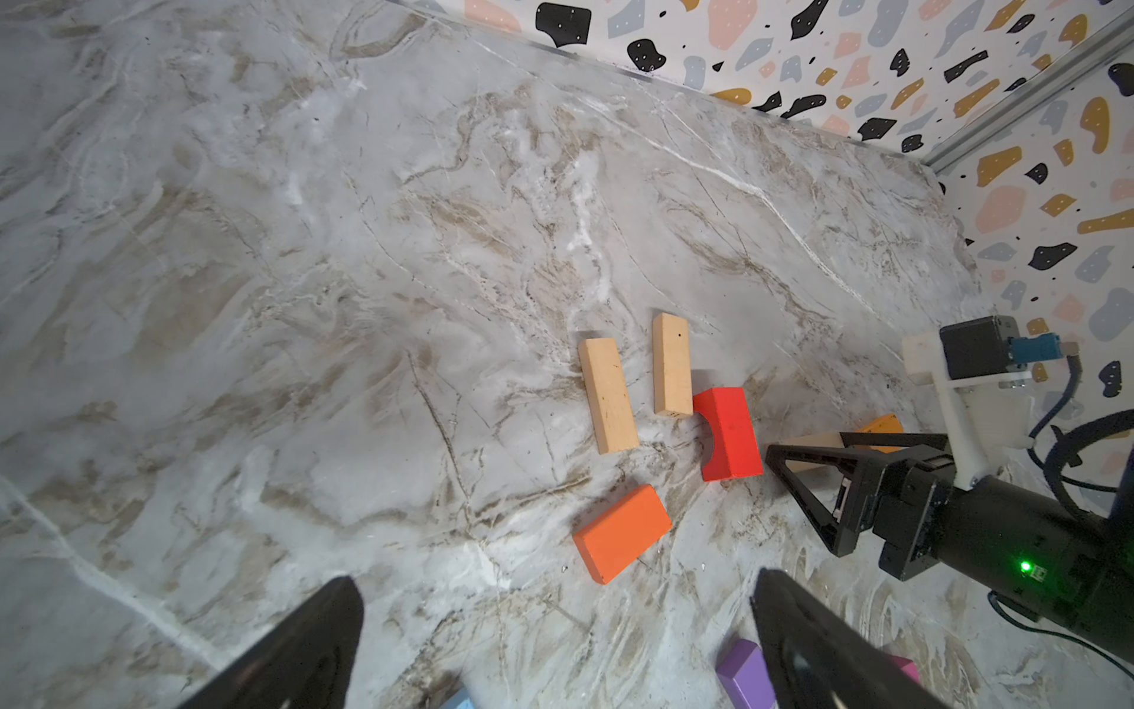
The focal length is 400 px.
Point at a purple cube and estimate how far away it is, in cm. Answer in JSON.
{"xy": [742, 673], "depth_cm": 24.9}
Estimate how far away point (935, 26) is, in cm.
46.9
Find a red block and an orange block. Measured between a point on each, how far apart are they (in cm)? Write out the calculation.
Red block: at (722, 405), depth: about 29.0 cm
Orange block: at (632, 525), depth: about 25.3 cm
Gap in the image plane: about 9.9 cm
Depth gap = 29.0 - 25.3 = 3.7 cm
Straight-line distance = sqrt(gap in the image plane^2 + depth gap^2) = sqrt(9.9^2 + 3.7^2) = 10.6 cm
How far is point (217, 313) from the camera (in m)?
0.219
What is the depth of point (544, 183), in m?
0.331
